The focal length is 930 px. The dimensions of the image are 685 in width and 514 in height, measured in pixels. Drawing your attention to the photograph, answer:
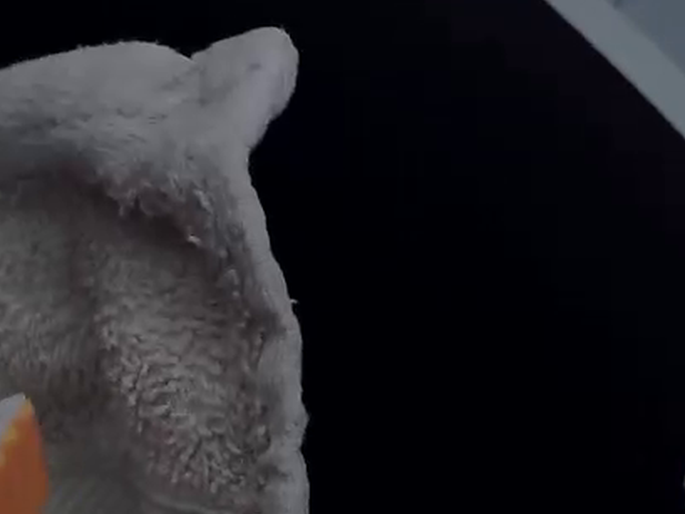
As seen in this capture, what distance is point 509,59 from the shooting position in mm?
534

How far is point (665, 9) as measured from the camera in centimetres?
325.1

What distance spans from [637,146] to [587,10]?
29.5cm

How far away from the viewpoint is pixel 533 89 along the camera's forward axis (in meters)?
0.521

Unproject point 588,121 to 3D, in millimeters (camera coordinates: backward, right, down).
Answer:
(-537, 148, -82)

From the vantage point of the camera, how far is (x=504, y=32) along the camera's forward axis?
56.4cm

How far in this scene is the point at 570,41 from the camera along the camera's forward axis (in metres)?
0.640

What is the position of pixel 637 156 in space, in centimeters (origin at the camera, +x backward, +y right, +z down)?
(-54.7, 18.2, -6.3)

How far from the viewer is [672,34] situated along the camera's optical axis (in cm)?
326.2

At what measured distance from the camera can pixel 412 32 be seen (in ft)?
1.567

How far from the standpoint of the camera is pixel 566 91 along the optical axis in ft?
1.817

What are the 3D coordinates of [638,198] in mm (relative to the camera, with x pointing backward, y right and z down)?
(-498, 166, -33)

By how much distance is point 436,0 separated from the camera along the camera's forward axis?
538 millimetres
